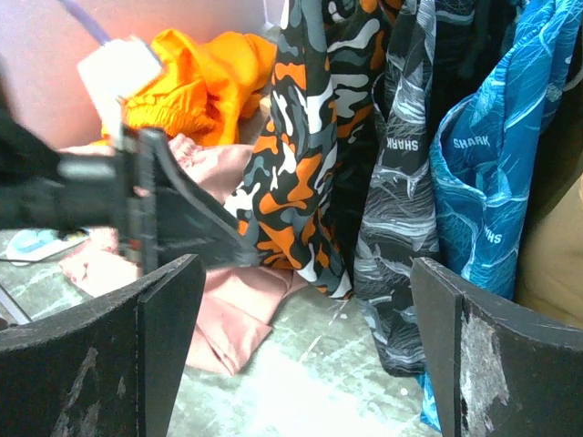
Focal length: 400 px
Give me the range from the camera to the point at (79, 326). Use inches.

3.3 in

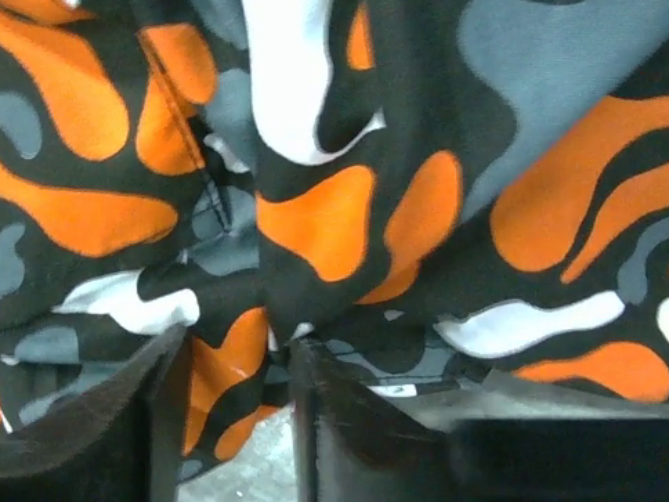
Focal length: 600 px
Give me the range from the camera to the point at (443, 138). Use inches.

4.3 in

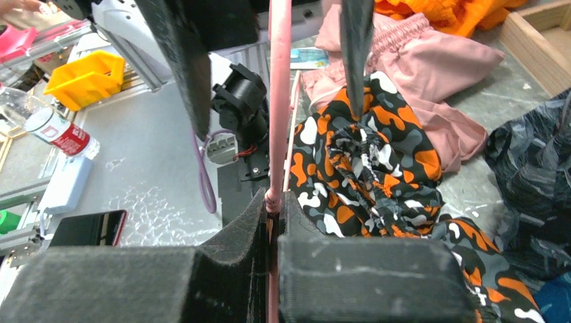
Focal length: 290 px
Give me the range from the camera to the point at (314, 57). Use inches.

25.7 in

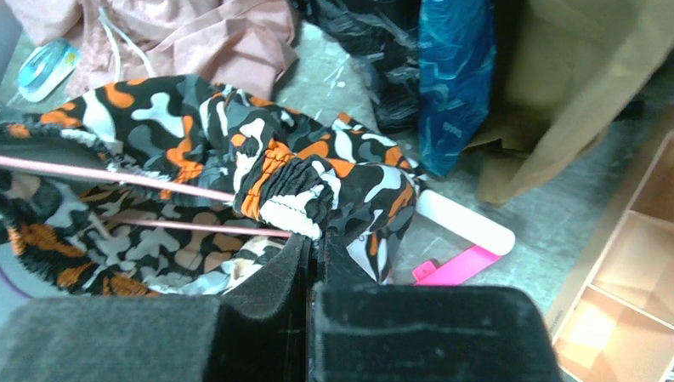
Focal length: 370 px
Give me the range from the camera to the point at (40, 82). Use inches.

21.9 in

